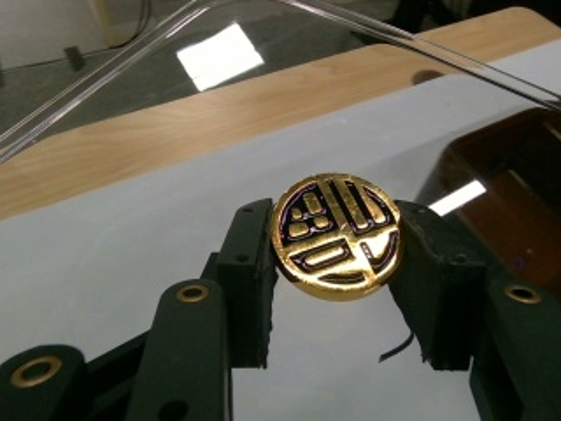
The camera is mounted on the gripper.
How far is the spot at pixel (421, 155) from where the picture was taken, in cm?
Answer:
31.7 centimetres
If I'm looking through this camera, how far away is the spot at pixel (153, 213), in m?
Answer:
0.269 metres
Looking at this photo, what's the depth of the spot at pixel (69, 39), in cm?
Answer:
146.3 centimetres
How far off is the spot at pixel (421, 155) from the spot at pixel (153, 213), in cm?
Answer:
21.9 centimetres
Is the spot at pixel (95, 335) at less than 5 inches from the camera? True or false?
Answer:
False
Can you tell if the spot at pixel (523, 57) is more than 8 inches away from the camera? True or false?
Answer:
True
